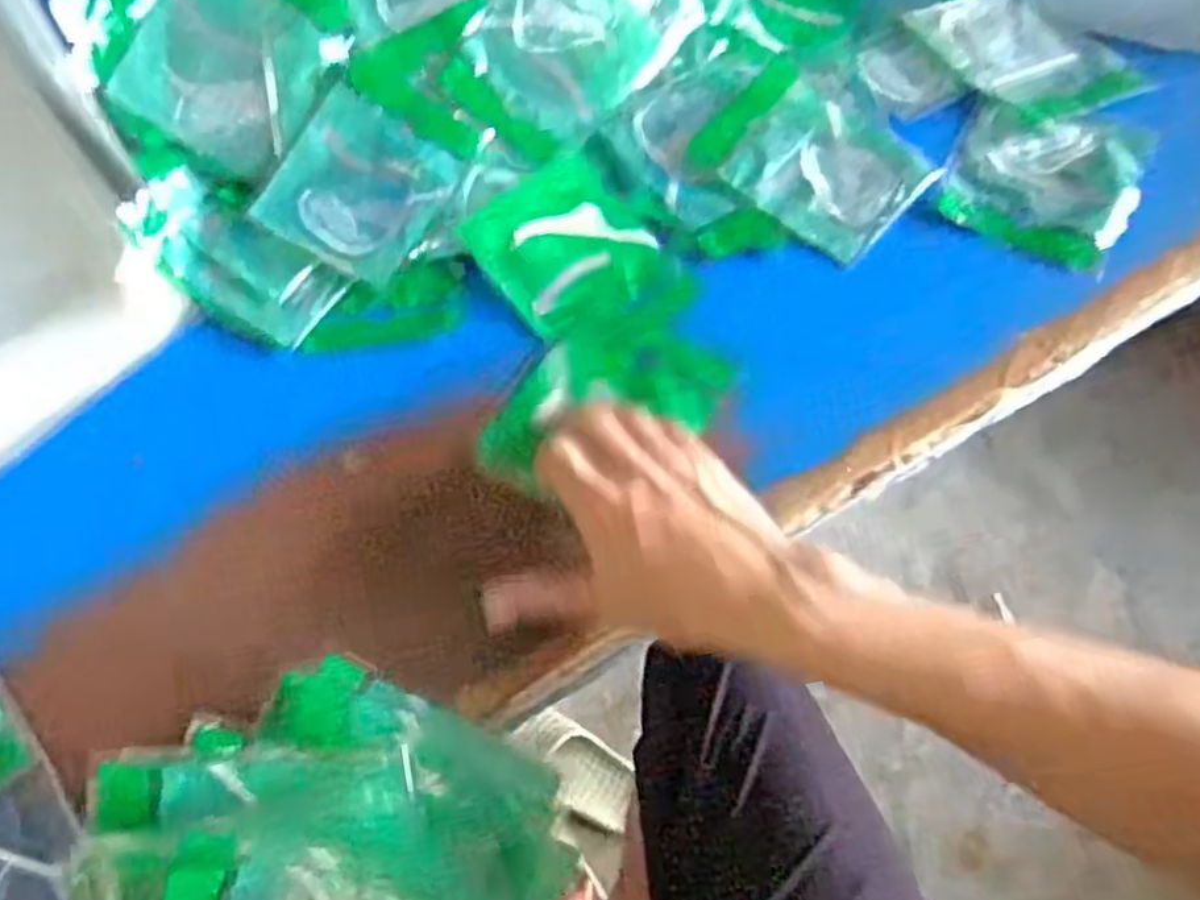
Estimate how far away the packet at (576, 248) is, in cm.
54.7
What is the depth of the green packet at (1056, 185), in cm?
56.4
